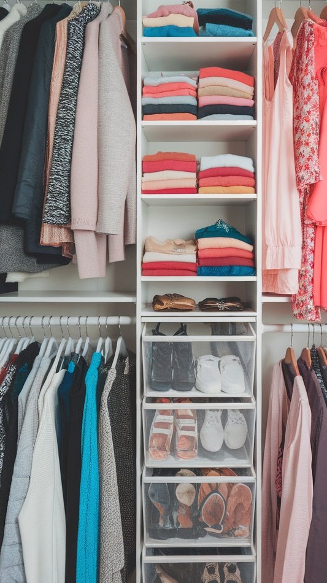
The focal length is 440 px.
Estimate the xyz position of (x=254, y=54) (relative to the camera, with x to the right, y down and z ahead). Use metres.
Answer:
(0.33, -0.86, 1.51)

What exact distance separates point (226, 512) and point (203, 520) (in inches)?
3.2

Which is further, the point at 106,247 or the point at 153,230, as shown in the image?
the point at 153,230

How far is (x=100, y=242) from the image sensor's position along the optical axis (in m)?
1.47

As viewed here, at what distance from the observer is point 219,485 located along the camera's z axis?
1.56 meters

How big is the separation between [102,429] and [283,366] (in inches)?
27.4

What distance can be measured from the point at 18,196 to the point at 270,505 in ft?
4.54

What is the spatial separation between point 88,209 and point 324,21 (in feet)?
3.43

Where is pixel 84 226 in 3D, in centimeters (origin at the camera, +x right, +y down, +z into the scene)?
(-24, -20, 136)

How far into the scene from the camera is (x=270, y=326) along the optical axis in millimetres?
1574

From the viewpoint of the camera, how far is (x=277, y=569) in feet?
4.82

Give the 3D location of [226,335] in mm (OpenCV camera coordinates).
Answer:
(223, 154, 1558)

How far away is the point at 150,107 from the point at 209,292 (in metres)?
0.80

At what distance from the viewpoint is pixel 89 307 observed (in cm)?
199

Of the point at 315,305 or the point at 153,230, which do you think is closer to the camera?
the point at 315,305

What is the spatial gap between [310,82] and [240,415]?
1.15 metres

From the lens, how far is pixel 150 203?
1.76 m

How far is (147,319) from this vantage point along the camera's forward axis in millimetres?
1562

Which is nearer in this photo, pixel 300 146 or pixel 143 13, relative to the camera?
pixel 300 146

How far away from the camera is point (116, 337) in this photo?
6.55 ft

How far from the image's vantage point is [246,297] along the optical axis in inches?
70.5
